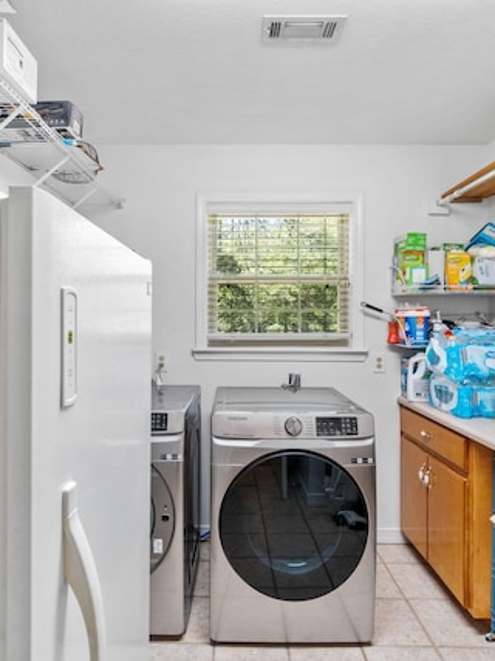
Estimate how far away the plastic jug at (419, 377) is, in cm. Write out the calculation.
Edge pixels: (419, 352), (415, 401)
Actual span: about 28.2 cm
Span in the image = sqrt((419 - 415)^2 + (401 - 352)^2) = 49 px
Focal length: about 470 px
Distance = focal length * actual span / span in the image = 470 * 28.2 / 49 = 270.5 cm
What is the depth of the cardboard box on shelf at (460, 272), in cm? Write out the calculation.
Edge pixels: (458, 250), (458, 289)
Actual span: about 22.8 cm
Span in the image = 289 - 250 = 39 px
Distance = focal length * actual span / span in the image = 470 * 22.8 / 39 = 274.8 cm
